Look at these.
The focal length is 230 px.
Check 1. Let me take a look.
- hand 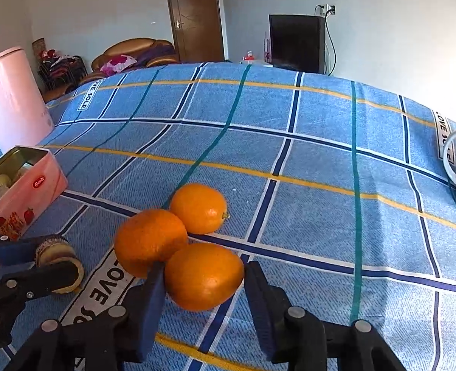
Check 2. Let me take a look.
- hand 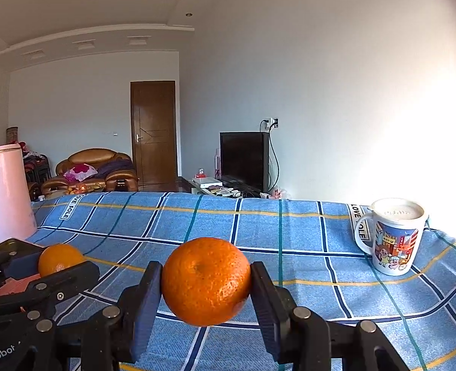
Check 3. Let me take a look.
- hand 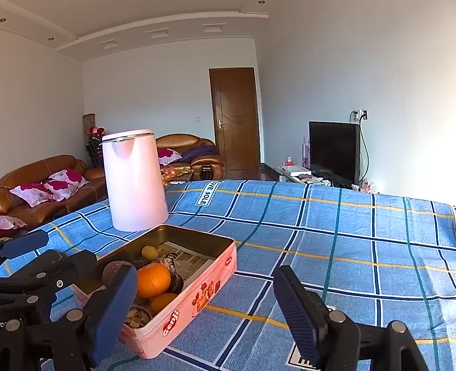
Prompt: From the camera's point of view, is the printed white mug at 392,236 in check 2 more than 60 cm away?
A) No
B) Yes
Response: A)

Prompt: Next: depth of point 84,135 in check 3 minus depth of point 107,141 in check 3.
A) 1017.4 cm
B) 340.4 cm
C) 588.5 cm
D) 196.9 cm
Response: B)

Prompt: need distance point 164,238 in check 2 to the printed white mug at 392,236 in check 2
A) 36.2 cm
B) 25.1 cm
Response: A)

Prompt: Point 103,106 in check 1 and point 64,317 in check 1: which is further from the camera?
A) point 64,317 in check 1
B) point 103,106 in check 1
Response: B)

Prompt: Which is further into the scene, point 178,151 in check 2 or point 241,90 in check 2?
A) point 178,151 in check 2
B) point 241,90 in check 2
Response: A)

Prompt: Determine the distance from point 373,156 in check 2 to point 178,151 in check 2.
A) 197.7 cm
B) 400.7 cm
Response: B)

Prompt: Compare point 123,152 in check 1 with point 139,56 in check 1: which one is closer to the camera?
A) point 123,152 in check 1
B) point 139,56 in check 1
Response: A)

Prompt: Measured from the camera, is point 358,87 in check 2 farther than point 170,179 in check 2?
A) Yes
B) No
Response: B)

